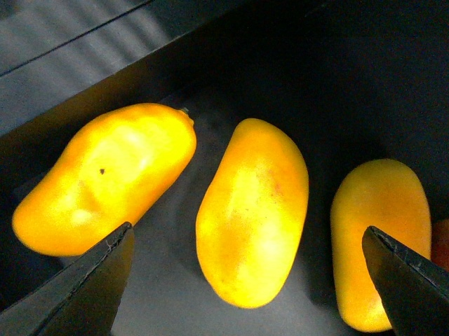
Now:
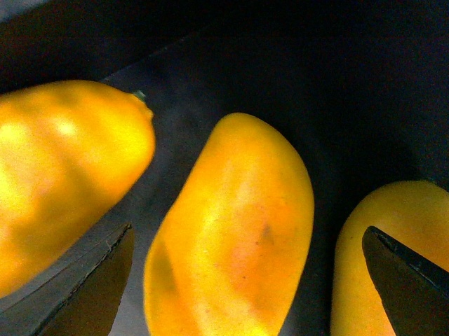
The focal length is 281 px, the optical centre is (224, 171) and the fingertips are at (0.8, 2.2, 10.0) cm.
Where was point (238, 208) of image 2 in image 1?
[258, 173]
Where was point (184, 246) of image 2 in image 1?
[224, 201]
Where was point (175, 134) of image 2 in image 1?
[207, 136]
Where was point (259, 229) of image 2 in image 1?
[272, 186]
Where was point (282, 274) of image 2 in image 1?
[290, 215]
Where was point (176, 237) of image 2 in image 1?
[217, 196]
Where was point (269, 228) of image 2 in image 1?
[278, 185]
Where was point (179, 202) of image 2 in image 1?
[217, 176]
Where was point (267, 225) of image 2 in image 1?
[277, 183]
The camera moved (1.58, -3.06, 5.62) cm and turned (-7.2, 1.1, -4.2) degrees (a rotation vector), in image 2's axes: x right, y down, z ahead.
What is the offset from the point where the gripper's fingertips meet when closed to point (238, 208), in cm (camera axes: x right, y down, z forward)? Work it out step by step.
In image 1: (258, 173)
Lens distortion: small
Corrected for the turn = (258, 173) rotated by (7.2, -1.1, 4.2) degrees = (254, 140)
Disparity in y = 140 - 208 = -68 px
Pixels from centre = 140 - 171 = -31 px
Depth = (focal length * move down - pixels from centre * move ahead) / disparity = (281 * (-3.06) - (-31) * 5.62) / (-68) = (-859.86 - (-174.22)) / (-68) = -685.64 / (-68) = 10.1 cm
Right of the camera = (x - centre x) * depth / focal length = (238 - 224) * 10.1 / 281 = 0.5 cm
Down from the camera = (y - centre y) * depth / focal length = (208 - 171) * 10.1 / 281 = 1.3 cm
From the fingertips = (right, down, depth) - fingertips = (0.5, 1.3, 10.1) - (0.8, 2.2, 10.0) = (-0.3, -0.9, 0.1) cm
Between the fingers? maybe
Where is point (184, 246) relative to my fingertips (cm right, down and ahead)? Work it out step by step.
In image 1: (224, 201)
Lens distortion: small
Corrected for the turn = (224, 201) rotated by (7.2, -1.1, 4.2) degrees = (218, 165)
Disparity in y = 165 - 246 = -81 px
Pixels from centre = 165 - 171 = -6 px
Depth = (focal length * move down - pixels from centre * move ahead) / disparity = (281 * (-3.06) - (-6) * 5.62) / (-81) = (-859.86 - (-33.72)) / (-81) = -826.14 / (-81) = 10.2 cm
Right of the camera = (x - centre x) * depth / focal length = (184 - 224) * 10.2 / 281 = -1.5 cm
Down from the camera = (y - centre y) * depth / focal length = (246 - 171) * 10.2 / 281 = 2.7 cm
From the fingertips = (right, down, depth) - fingertips = (-1.5, 2.7, 10.2) - (0.8, 2.2, 10.0) = (-2.3, 0.5, 0.2) cm
Between the fingers? maybe
